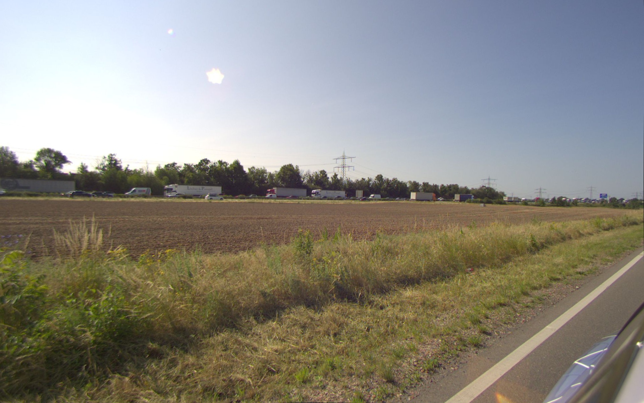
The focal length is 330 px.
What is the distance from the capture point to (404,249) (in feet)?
26.7

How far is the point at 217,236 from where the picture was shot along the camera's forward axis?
12848 mm

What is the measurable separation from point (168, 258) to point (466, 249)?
7.65 m

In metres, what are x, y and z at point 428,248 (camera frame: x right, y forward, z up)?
(2.89, 8.68, -1.26)

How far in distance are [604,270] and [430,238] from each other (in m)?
3.77

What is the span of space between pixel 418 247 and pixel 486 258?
5.96 feet

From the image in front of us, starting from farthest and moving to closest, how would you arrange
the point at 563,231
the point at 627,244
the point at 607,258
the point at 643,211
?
the point at 643,211 → the point at 563,231 → the point at 627,244 → the point at 607,258

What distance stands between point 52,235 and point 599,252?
18.2 meters

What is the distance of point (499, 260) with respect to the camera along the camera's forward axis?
841 centimetres

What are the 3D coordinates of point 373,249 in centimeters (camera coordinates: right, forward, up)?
(130, 783, -117)

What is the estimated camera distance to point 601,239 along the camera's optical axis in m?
13.7

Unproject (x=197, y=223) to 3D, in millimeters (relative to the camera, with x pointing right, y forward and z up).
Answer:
(-6993, 19309, -1428)

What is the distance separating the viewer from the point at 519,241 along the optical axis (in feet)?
34.2

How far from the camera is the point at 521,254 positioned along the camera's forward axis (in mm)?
9845

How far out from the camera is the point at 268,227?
17070 mm

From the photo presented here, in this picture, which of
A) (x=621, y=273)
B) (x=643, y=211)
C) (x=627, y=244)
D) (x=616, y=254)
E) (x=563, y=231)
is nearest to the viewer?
(x=621, y=273)

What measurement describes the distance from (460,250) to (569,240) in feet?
24.4

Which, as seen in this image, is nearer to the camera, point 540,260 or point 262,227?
point 540,260

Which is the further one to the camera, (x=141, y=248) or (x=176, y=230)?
(x=176, y=230)

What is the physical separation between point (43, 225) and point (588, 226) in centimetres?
2803

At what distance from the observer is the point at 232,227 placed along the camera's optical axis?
673 inches

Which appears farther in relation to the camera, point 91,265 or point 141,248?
point 141,248

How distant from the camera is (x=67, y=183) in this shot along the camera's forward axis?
262 ft
